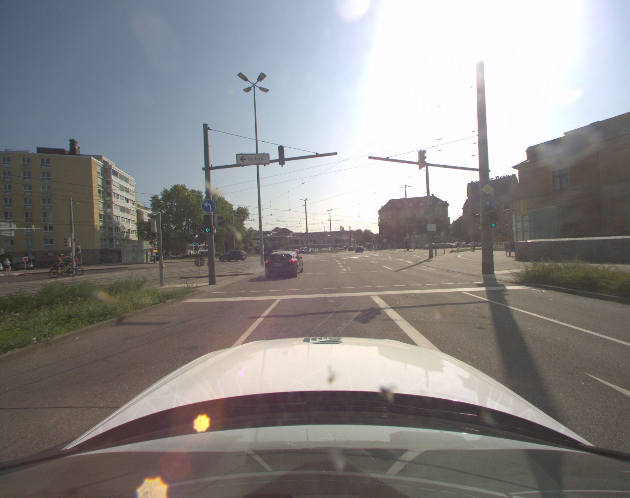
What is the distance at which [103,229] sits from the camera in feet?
178

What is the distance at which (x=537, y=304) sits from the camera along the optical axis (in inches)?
239

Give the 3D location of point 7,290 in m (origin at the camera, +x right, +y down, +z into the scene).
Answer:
(-16.48, 2.23, 12.47)

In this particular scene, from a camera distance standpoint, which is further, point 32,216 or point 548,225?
point 32,216

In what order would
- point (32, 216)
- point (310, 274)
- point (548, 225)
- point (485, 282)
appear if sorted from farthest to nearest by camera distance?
point (32, 216), point (548, 225), point (310, 274), point (485, 282)

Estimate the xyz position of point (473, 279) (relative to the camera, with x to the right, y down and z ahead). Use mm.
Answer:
(7122, 1434, 10873)

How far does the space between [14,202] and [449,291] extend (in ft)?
250

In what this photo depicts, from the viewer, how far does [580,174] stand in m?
26.0

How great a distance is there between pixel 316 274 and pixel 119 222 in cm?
6591

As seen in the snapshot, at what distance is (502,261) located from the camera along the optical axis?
17079mm

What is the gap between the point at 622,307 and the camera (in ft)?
18.3

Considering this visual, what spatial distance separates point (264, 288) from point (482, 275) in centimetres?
1075

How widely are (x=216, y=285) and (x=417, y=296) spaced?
8241 millimetres

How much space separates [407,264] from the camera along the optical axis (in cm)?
1975

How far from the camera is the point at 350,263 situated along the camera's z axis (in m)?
22.2

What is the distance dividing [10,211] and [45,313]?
69.1 metres

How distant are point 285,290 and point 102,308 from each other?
503 centimetres

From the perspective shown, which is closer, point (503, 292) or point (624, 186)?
point (503, 292)

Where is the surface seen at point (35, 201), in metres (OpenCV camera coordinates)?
(-57.23, -9.09, 47.58)

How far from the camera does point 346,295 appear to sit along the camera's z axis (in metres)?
7.68

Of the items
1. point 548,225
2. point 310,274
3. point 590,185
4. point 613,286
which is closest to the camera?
point 613,286

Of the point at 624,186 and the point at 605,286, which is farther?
the point at 624,186

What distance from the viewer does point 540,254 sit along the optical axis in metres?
16.1
